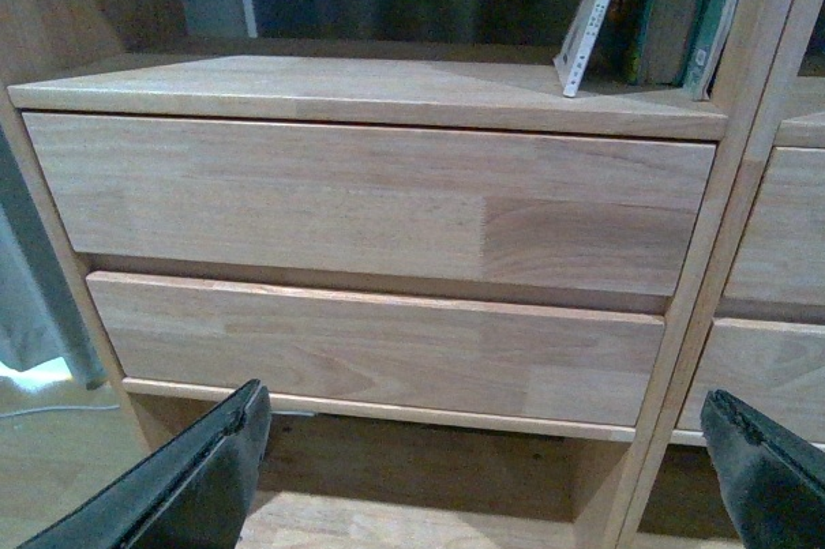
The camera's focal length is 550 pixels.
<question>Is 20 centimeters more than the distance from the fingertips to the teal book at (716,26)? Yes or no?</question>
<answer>no</answer>
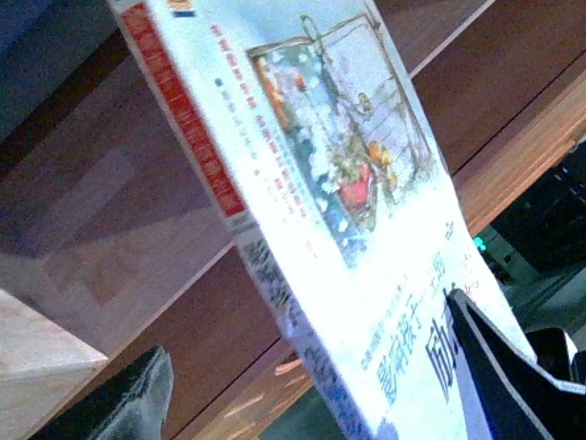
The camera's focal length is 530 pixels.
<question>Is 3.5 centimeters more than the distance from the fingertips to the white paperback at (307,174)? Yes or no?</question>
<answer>no</answer>
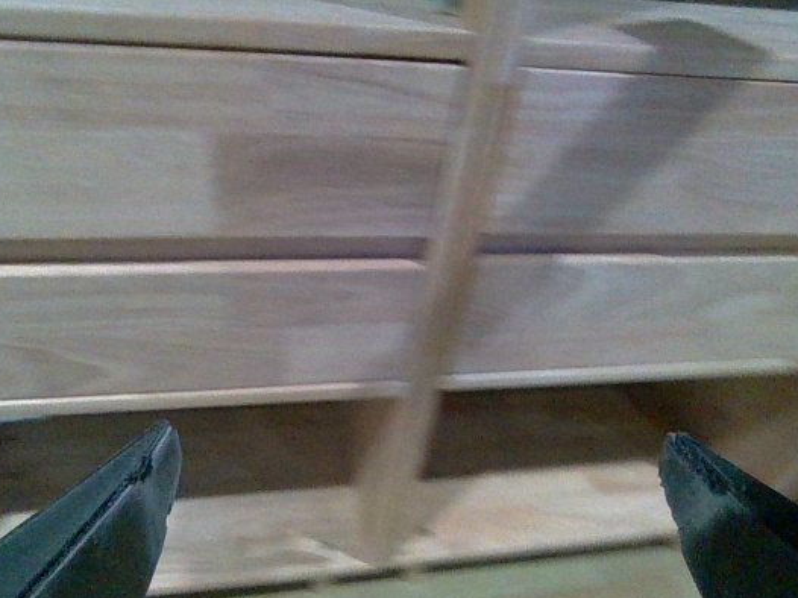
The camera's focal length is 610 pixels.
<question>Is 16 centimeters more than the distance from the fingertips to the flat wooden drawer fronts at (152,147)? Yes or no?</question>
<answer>no</answer>
